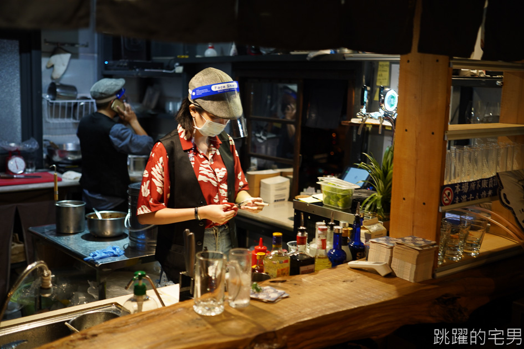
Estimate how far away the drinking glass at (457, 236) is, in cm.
250.0
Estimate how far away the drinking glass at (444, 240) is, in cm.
243.4
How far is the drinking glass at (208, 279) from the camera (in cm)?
177.2
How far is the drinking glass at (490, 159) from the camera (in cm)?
257.8
